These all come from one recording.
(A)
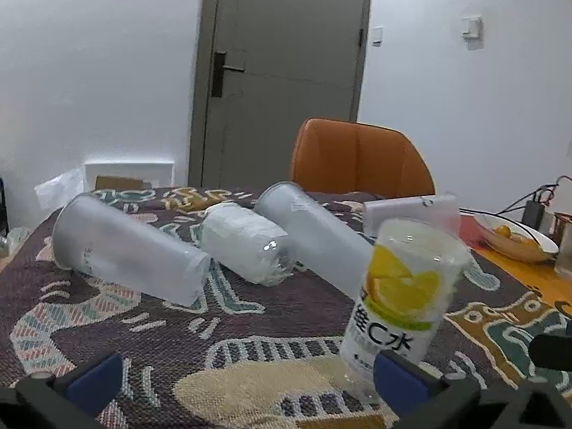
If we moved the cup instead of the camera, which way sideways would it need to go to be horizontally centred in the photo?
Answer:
Right.
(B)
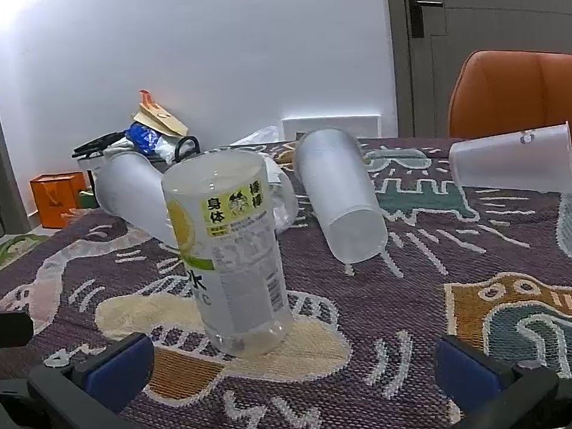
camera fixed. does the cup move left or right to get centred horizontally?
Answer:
Left.
